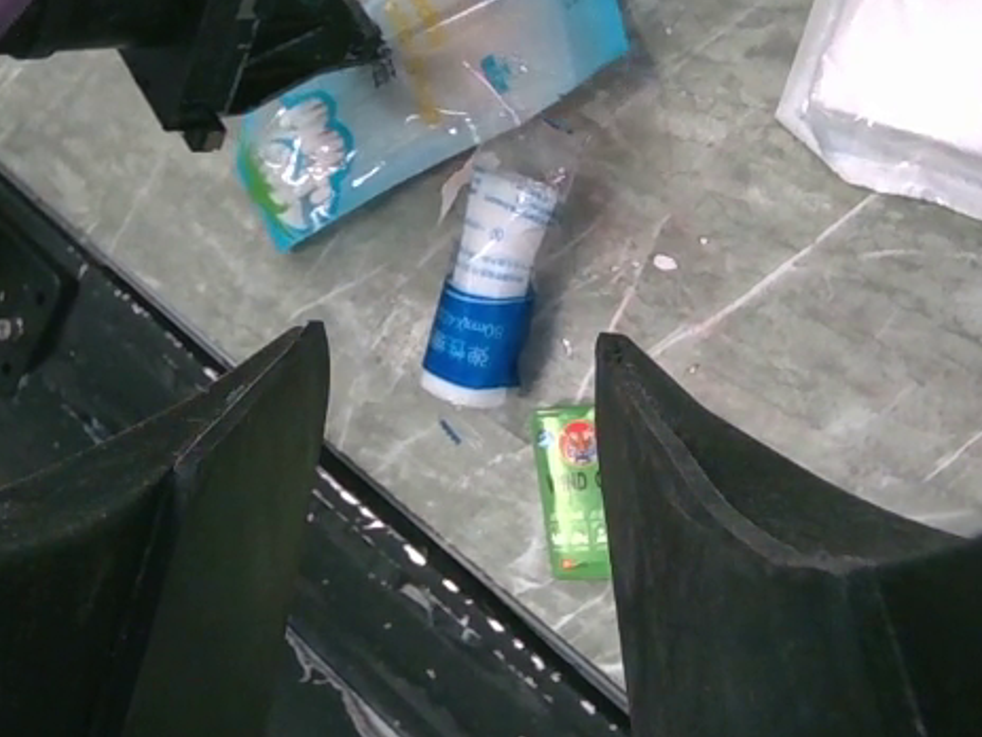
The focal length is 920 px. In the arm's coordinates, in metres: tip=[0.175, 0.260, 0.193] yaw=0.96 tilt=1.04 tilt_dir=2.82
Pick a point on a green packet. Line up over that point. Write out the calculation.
Green packet: pixel (564, 428)
Spot straight below the gripper: (714, 337)
Gap right in the picture ≈ -0.048 m
Gap up in the picture ≈ -0.031 m
Picture right, in the arm's axes = (cos(yaw), sin(yaw)) = (cos(0.96), sin(0.96)) = (0.574, 0.819)
Picture up, in the arm's axes = (-sin(yaw), cos(yaw)) = (-0.819, 0.574)
Move = gap right × picture right + gap up × picture up = -0.048 × (0.574, 0.819) + (-0.031) × (-0.819, 0.574) = (-0.002, -0.057) m
Target = tip + move = (0.175, 0.260) + (-0.002, -0.057) = (0.173, 0.203) m
Length of the move = √((-0.002)² + (-0.057)²) = 0.057 m
Lined up before moving (within 0.02 m)? 0.057 ≥ 0.02, so no
